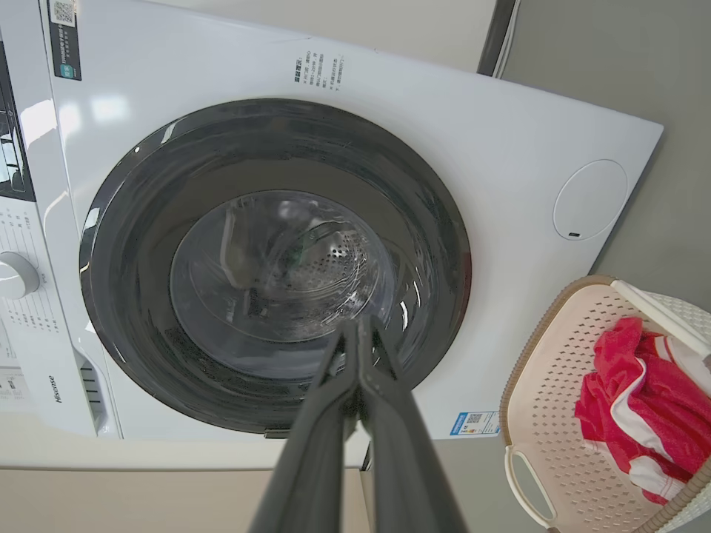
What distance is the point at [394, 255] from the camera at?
It's 51.4 centimetres away.
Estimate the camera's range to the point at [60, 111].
39.3 centimetres, roughly.
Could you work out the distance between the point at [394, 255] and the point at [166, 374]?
37.8 centimetres
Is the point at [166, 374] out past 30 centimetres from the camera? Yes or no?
Yes.
